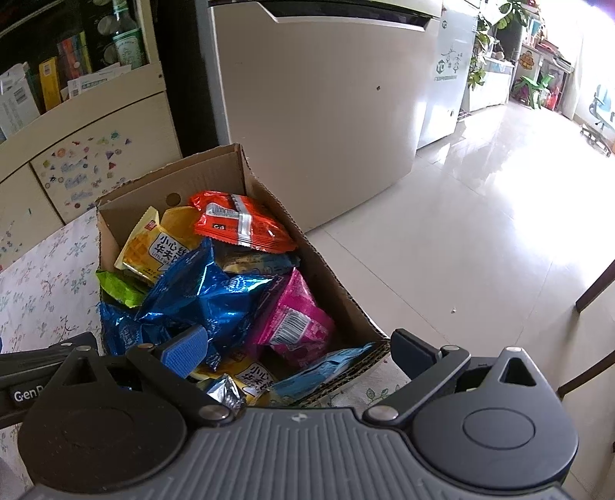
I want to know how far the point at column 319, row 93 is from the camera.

18.0 inches

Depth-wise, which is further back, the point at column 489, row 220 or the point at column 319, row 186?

The point at column 489, row 220

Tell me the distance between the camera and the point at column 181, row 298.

7.3 inches

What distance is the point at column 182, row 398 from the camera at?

2.4 inches

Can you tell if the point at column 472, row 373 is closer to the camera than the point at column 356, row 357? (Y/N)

Y

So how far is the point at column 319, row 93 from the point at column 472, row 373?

20.3 inches

